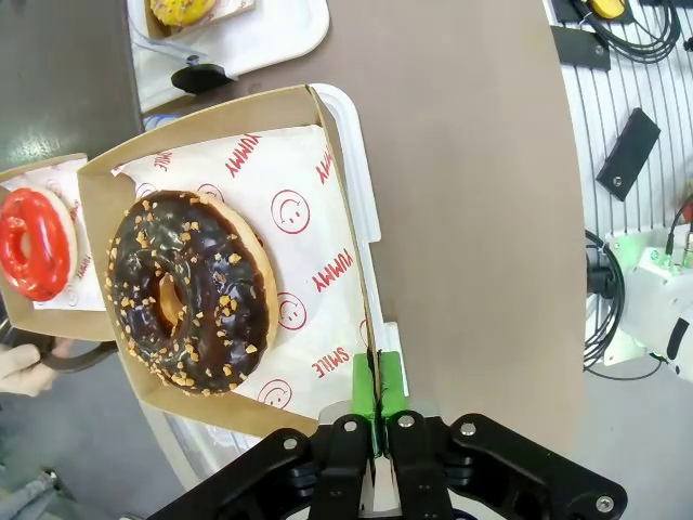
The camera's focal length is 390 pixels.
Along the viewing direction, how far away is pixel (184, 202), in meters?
0.144 meters
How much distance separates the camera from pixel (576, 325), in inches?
17.4 inches
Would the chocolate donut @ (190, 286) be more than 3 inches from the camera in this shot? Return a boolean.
True
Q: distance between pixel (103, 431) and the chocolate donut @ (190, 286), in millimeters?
2412 millimeters
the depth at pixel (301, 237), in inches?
6.1 inches
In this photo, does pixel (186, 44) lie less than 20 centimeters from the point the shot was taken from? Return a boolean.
False
